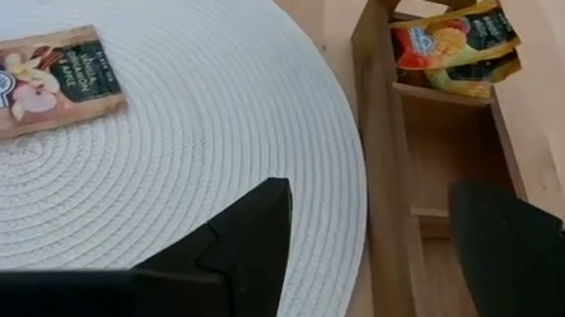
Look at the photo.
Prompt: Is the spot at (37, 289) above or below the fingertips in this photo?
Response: below

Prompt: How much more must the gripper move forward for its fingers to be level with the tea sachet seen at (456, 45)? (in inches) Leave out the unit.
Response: 6.4

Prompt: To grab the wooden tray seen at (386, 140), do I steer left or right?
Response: right

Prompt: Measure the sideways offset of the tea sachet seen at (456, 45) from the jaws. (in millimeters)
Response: right by 67

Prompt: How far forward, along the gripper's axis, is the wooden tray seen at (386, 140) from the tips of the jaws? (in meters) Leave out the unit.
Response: 0.126

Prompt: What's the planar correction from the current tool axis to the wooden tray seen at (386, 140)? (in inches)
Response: right by 0.8, down by 1.7

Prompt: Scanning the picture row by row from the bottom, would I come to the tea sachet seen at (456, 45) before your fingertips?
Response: no

